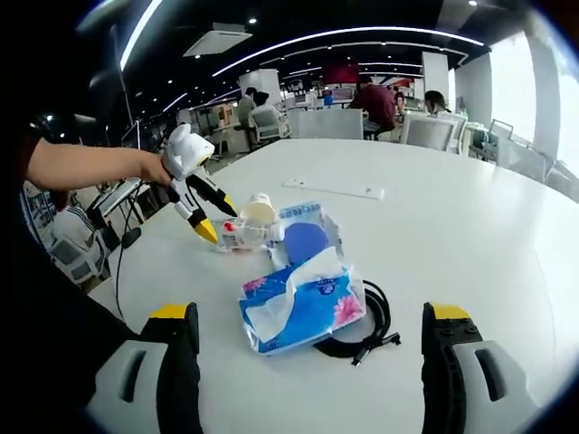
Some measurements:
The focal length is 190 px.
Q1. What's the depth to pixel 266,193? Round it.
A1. approximately 56 cm

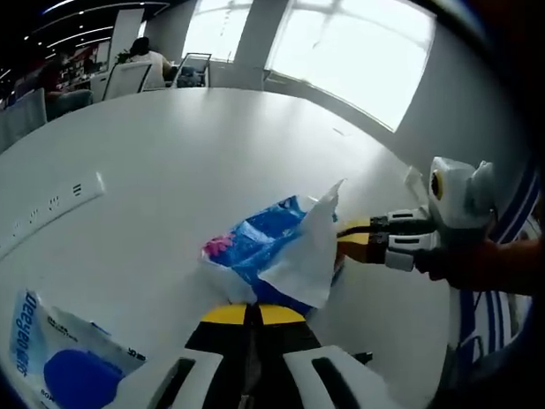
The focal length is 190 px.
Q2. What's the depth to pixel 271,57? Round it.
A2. approximately 190 cm

